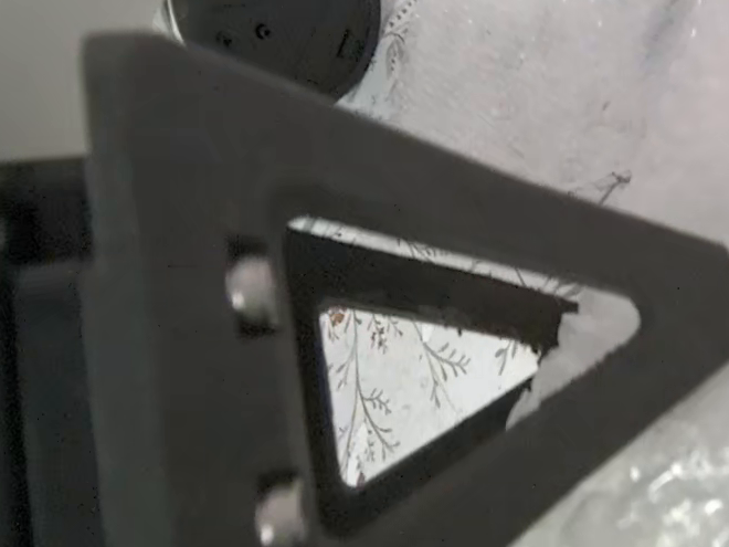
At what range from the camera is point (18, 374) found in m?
0.09

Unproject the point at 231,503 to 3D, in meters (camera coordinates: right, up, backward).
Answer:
(-0.011, -0.021, -0.078)

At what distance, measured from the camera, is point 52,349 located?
3.33 inches

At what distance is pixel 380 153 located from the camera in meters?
0.09

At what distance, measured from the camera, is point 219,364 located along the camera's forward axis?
8.0cm

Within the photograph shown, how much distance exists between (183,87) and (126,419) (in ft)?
0.10

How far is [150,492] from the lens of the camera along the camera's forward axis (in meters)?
0.08

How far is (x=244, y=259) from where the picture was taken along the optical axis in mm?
84

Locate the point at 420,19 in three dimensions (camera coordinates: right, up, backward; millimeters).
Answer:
(35, 133, -426)

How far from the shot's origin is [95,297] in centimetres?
7.8

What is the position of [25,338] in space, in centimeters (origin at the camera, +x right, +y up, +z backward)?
(-3.1, -0.6, -8.5)

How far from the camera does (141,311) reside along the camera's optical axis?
77 mm

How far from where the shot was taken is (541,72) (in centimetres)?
30.1
